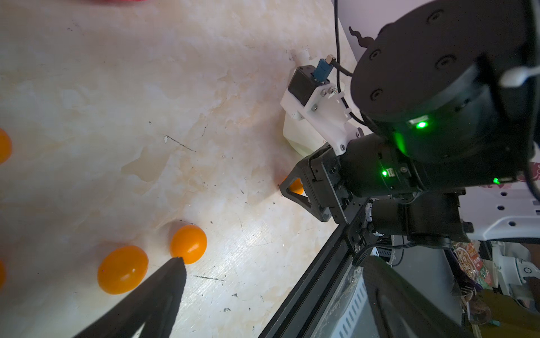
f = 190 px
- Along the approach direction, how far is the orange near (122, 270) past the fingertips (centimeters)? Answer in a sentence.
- To be level with the orange near (122, 270), the gripper must still advance 3.3 centimeters.
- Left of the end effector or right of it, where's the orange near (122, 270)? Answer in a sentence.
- The orange near (122, 270) lies to the gripper's left.
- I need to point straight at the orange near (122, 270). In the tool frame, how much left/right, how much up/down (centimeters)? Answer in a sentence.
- The sideways and vertical offset from the gripper's axis to the orange near (122, 270) is 11.3 centimeters to the left and 4.6 centimeters down.
